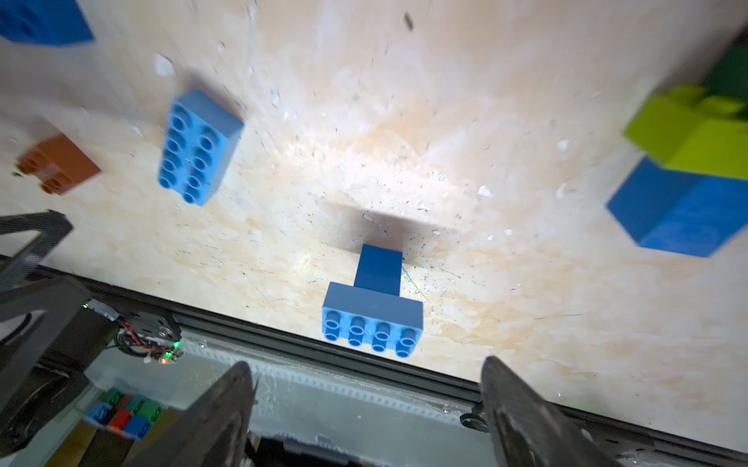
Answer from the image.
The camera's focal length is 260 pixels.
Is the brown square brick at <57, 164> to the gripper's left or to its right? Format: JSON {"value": "left"}
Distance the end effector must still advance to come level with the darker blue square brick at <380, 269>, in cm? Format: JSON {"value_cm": 9.5}
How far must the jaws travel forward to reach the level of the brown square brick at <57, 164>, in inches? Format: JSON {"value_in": 4.7}
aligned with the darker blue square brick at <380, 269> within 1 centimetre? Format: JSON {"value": false}
